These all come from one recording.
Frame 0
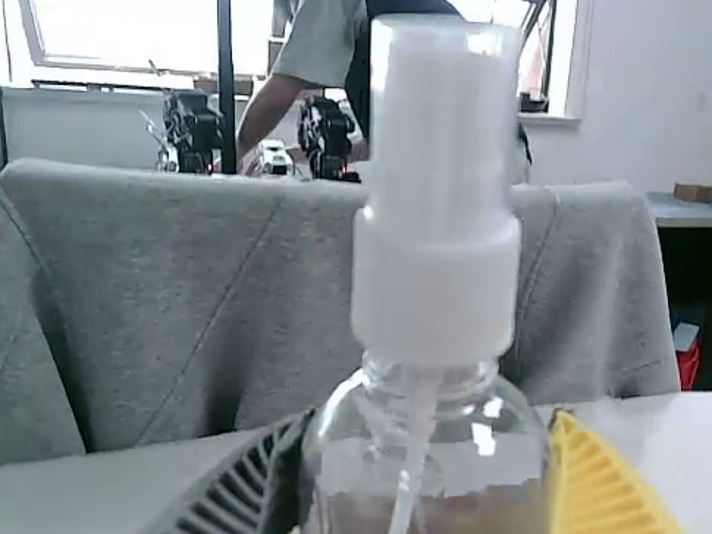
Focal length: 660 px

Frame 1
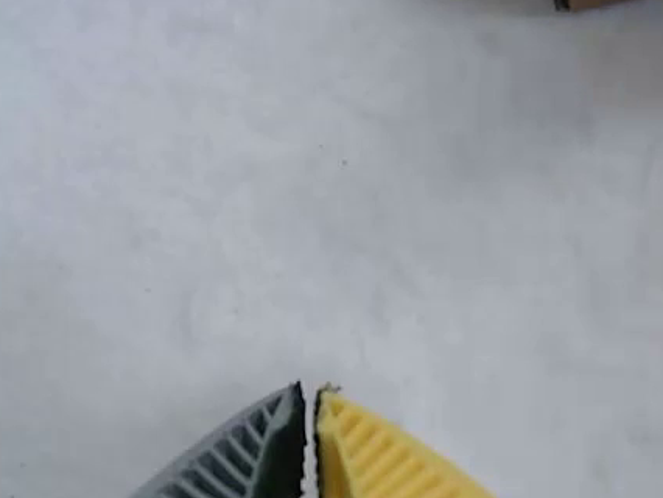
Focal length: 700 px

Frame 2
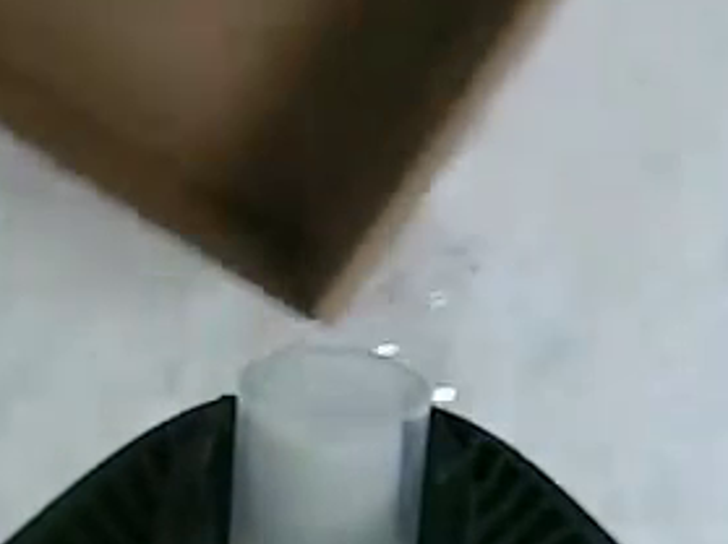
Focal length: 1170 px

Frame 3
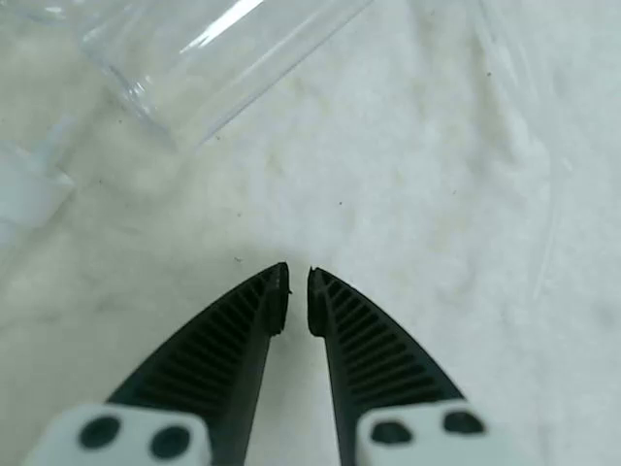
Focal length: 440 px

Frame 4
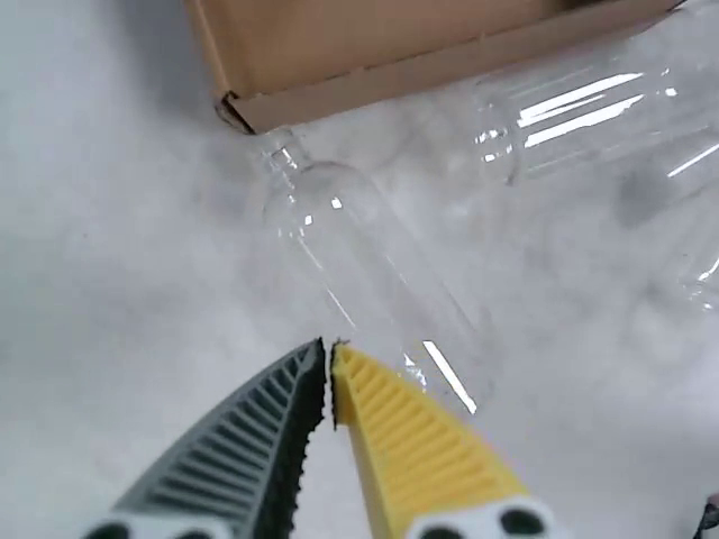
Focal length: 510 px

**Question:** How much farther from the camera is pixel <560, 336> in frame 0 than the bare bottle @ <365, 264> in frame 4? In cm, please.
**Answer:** 36.3 centimeters

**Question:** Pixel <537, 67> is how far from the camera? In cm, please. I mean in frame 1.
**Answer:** 16.5 centimeters

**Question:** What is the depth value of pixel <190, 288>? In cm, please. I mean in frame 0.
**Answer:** 49.6 centimeters

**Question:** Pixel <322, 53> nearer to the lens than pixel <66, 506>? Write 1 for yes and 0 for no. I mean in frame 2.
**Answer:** 0

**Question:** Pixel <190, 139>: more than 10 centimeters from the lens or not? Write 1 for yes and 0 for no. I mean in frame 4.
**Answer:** 1

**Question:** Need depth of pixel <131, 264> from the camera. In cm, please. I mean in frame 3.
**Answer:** 15.3 centimeters

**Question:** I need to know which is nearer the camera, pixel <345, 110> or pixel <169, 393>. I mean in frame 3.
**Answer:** Pixel <169, 393>

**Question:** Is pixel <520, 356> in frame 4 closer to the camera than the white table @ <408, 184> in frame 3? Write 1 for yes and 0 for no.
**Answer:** 0

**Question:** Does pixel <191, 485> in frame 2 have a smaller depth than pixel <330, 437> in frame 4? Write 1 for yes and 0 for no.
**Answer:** 1

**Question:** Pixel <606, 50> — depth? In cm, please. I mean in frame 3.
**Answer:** 16.1 centimeters

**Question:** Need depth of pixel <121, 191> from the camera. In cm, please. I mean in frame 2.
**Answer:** 22.2 centimeters

